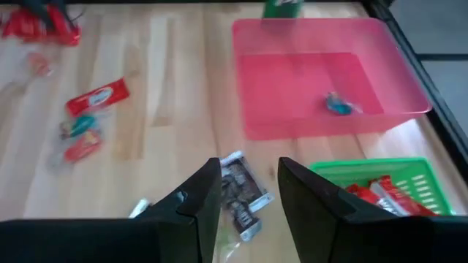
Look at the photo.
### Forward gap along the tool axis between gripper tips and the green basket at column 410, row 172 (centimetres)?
16.6 centimeters.

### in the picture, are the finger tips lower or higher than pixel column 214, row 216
Higher.

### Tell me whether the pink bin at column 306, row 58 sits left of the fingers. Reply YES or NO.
NO.

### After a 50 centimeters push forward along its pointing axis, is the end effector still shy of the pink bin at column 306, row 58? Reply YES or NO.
NO.

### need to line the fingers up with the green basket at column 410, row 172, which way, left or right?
Right.

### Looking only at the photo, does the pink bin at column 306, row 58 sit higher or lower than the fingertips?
Higher.

